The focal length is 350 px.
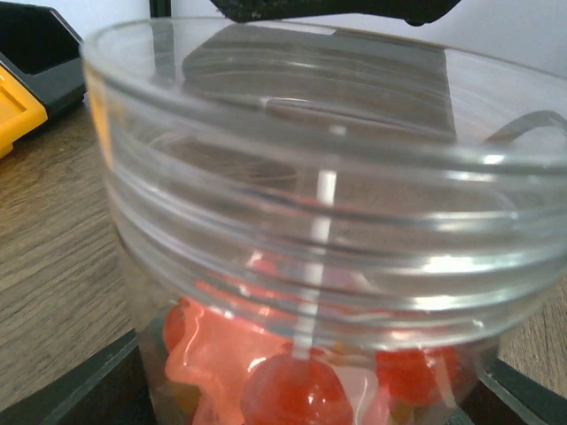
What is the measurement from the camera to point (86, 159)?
25.3cm

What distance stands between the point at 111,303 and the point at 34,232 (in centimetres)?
7.1

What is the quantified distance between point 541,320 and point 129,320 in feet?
0.672

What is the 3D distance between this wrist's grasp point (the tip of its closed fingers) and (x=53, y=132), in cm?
28.6

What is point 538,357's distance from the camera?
0.160m

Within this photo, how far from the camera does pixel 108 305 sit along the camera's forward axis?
15.4 cm

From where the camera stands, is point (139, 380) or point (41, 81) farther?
point (41, 81)

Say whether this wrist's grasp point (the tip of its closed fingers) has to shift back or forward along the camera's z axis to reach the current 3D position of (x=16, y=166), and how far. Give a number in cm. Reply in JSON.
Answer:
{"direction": "forward", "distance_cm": 13.9}

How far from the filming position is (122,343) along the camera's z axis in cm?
7.7

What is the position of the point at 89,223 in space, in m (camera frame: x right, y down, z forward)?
(-0.113, 0.005, 0.197)

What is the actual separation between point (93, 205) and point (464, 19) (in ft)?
1.738

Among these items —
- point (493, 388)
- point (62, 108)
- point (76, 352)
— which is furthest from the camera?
point (62, 108)

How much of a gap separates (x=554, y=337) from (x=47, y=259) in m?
0.255

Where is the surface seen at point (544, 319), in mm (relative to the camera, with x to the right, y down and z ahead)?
(136, 55, 181)

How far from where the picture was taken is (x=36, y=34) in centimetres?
31.1

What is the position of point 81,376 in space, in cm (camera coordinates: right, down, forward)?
(-3.8, 3.0, 6.4)

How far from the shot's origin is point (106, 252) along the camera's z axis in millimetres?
180

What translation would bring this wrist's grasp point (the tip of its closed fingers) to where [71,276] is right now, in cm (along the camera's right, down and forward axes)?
(-10.4, -0.5, 6.9)

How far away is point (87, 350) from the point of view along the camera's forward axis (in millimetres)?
136

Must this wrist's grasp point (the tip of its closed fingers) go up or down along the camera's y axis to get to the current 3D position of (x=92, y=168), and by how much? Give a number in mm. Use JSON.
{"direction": "up", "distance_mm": 68}

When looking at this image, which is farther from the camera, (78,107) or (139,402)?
(78,107)

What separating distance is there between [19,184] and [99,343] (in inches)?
5.61

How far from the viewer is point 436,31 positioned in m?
0.500

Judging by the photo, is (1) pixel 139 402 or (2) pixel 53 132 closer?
(1) pixel 139 402

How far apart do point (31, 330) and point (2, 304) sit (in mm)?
22

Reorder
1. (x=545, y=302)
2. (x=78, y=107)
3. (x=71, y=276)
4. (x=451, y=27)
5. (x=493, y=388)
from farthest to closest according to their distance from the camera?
(x=451, y=27), (x=78, y=107), (x=545, y=302), (x=71, y=276), (x=493, y=388)

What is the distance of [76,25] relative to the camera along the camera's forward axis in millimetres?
556
